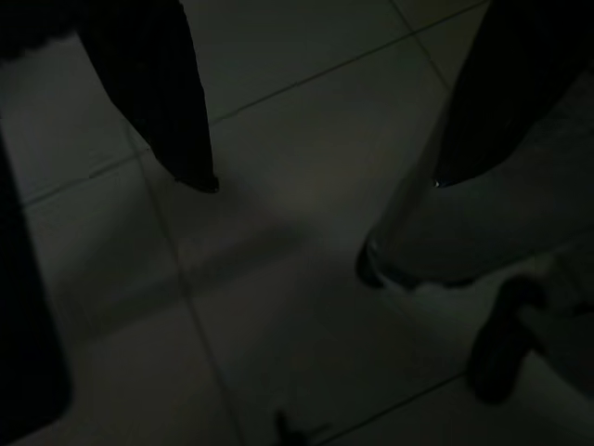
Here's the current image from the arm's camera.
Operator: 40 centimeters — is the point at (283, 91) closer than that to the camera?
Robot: No
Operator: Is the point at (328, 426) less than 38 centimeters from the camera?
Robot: No
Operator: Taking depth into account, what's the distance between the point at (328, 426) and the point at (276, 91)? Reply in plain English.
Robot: The point at (276, 91) lies at a distance from the point at (328, 426) of about 62.0 centimeters.
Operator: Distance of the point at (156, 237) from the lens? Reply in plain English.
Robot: The range from the camera to the point at (156, 237) is 68.2 centimeters.
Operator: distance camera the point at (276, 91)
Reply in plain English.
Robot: The z-distance from the camera to the point at (276, 91) is 74.4 centimeters.
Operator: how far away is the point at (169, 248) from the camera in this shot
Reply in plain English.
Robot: From where the picture was taken, the point at (169, 248) is about 67.3 centimeters away.
